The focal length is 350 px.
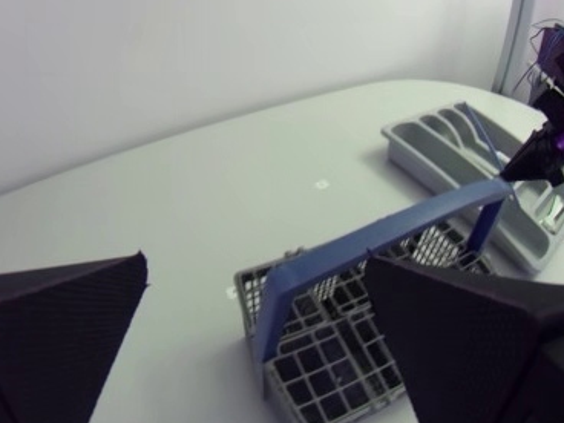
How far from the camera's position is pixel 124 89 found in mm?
551

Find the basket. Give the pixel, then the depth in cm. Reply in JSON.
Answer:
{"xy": [339, 347], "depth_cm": 24.4}

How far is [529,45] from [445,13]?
2.219 ft

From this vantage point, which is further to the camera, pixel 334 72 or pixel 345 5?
pixel 334 72

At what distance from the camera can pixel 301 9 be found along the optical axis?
0.636 meters

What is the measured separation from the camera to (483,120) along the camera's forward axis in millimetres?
647

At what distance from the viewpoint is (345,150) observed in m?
0.625

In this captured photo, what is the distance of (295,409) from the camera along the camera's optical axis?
20.4cm

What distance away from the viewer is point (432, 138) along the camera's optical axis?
0.577 m

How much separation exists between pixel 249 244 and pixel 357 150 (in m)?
0.290

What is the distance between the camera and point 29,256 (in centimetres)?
41.8

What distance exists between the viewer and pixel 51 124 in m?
0.508

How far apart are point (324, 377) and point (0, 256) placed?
0.500 metres

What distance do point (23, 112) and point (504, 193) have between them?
68.0 cm

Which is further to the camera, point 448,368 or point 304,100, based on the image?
point 304,100

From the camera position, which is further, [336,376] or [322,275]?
[336,376]

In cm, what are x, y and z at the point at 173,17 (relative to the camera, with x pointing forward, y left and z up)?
(51.4, 18.5, 33.5)

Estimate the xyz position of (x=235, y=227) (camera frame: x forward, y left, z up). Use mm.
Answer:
(486, 65, -23)
